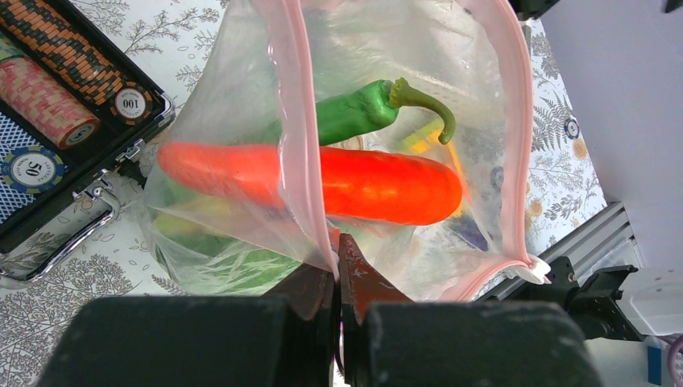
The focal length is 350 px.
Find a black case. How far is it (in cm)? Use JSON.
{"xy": [107, 152], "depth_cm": 30.0}
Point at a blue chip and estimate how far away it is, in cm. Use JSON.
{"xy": [34, 168], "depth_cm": 28.2}
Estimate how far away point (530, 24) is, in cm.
62.3
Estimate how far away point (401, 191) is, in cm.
15.0
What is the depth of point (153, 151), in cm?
34.5
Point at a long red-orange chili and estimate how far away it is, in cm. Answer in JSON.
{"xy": [399, 189], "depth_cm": 15.0}
